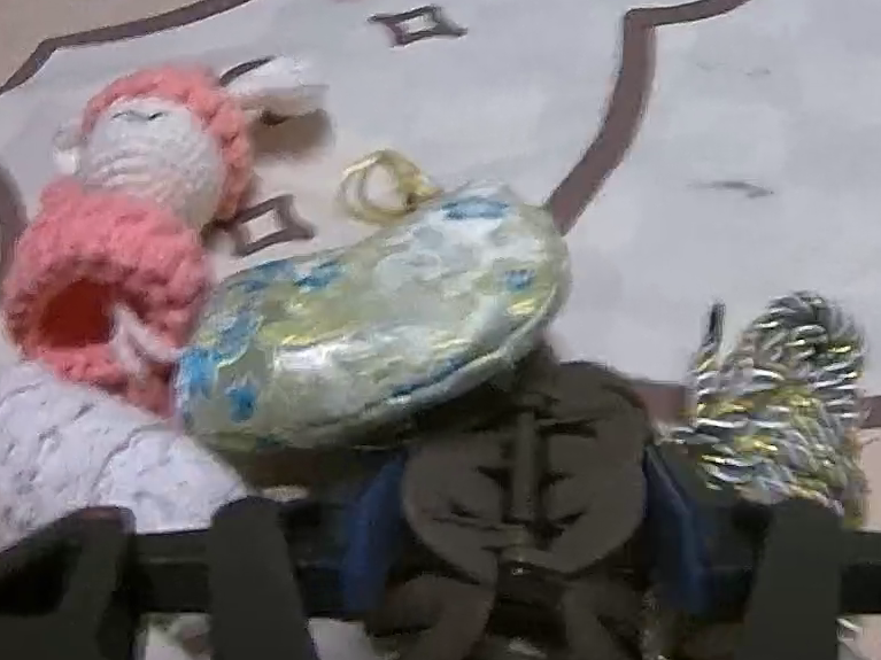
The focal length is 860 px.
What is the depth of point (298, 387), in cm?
14.7
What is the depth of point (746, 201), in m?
0.250
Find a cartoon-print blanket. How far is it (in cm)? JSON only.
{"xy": [752, 82], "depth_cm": 28.2}
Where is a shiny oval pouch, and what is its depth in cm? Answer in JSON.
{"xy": [313, 351], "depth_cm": 14.8}
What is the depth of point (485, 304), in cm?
15.0
